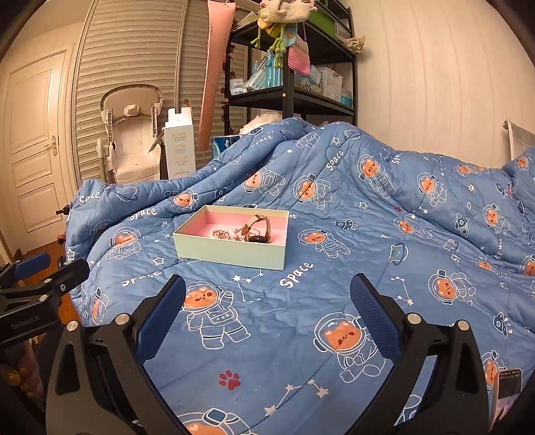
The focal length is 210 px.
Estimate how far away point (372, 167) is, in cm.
50.9
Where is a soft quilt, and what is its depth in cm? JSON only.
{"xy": [264, 352], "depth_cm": 18.7}
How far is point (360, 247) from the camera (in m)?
0.390
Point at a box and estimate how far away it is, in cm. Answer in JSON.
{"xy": [194, 243], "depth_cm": 33.7}
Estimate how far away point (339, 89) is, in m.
1.104
